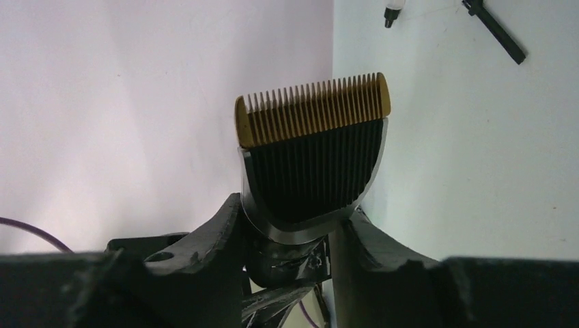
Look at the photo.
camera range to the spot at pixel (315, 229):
10 centimeters
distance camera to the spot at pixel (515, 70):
20 centimeters
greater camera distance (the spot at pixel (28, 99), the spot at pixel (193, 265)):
the spot at pixel (28, 99)
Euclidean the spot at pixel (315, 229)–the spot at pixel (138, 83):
66 centimeters
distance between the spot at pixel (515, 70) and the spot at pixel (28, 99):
82 centimeters
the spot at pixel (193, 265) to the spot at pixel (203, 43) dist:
65 centimeters
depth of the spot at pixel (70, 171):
69 centimeters
